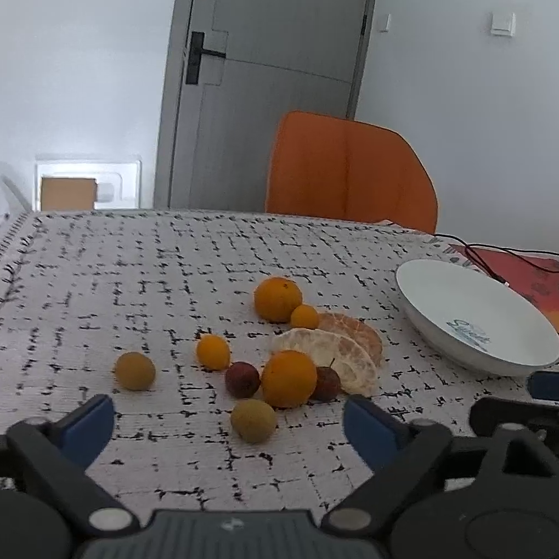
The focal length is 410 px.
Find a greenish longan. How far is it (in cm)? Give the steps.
Location: (253, 420)
Edges: (236, 403), (270, 437)
Size in the image = sqrt((270 - 236)**2 + (437 - 403)**2) = 48 px
Actual size ~ 3.0 cm
Depth = focal length * actual size / size in the image = 410 * 3.0 / 48 = 25.6 cm
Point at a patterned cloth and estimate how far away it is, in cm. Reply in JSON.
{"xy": [137, 277], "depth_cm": 38.9}
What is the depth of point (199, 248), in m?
0.469
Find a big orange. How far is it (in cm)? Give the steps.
Location: (278, 299)
Edges: (253, 300), (303, 300)
Size in the image = 303 - 253 = 50 px
Actual size ~ 4.3 cm
Depth = focal length * actual size / size in the image = 410 * 4.3 / 50 = 35.3 cm
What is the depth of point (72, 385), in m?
0.256
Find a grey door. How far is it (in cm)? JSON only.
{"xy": [269, 63], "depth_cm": 153.6}
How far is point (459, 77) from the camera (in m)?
1.063
